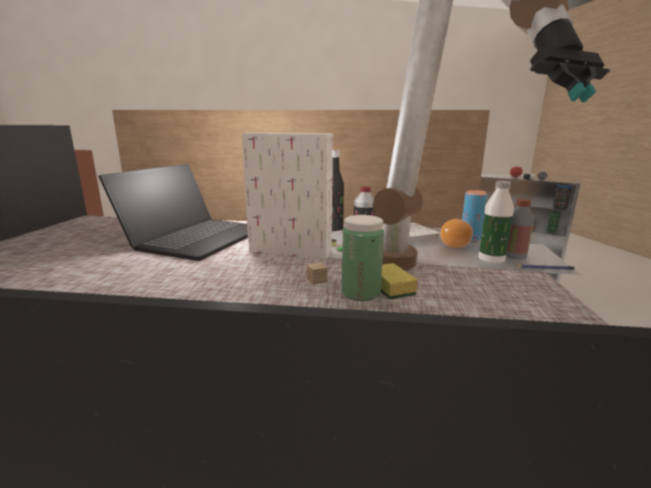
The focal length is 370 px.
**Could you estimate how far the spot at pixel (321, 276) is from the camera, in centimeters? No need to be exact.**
About 72 cm.

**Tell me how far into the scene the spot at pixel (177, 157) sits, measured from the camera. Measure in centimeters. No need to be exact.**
About 143 cm.

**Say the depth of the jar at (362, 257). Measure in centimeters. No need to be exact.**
About 62 cm.

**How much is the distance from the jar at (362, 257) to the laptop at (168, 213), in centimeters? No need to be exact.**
About 65 cm.

